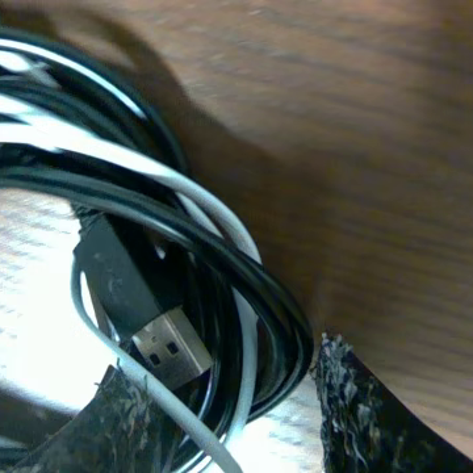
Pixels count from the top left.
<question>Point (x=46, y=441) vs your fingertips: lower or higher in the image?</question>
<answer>In the image, point (x=46, y=441) appears lower than the fingertips.</answer>
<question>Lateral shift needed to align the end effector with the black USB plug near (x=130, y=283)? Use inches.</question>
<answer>Around 0.8 inches left.</answer>
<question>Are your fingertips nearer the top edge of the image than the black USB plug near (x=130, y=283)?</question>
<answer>No.</answer>
